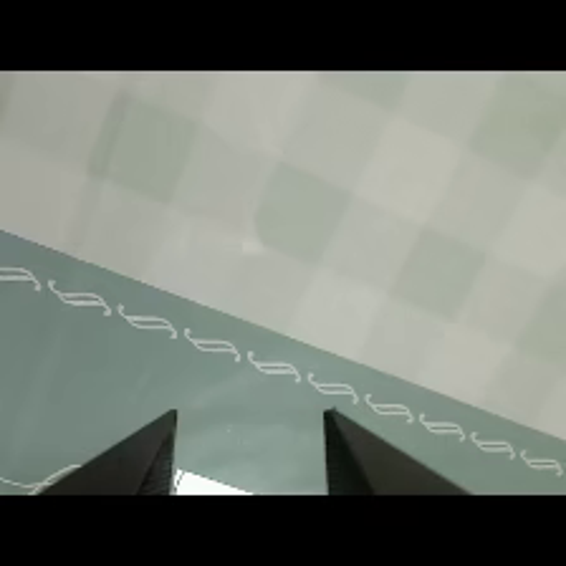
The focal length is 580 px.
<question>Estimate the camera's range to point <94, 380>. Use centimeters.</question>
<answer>30.8 cm.</answer>
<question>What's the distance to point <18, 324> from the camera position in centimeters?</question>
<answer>29.3 cm.</answer>
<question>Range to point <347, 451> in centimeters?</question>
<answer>16.7 cm.</answer>
